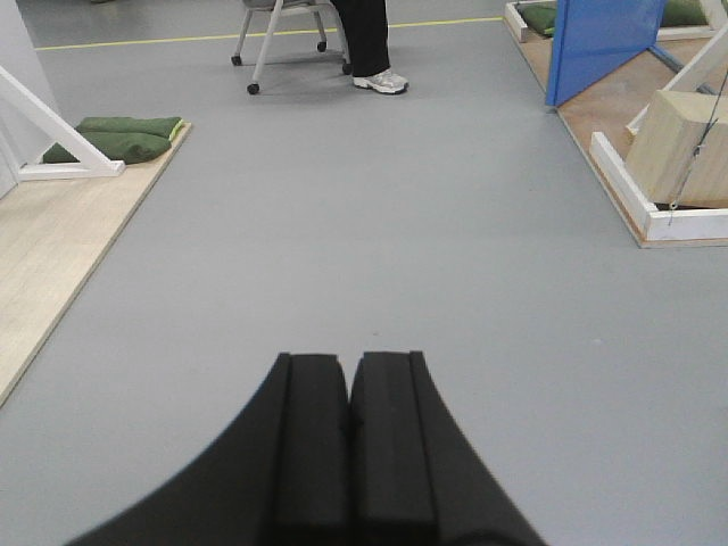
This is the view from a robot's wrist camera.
Comparing pixel [516, 418] with pixel [465, 333], the object at greater depth is pixel [465, 333].
In camera coordinates, pixel [427, 290] has a depth of 1.46 m.
When pixel [87, 149] and pixel [224, 52] are compared by camera distance, the farther is pixel [224, 52].
A straight line from pixel [317, 484] to pixel [224, 52] would be 3.55 m long.
As far as I can tell, pixel [317, 484] is 0.09 m from the camera.
Pixel [256, 381] sits 1.23 m from the camera.
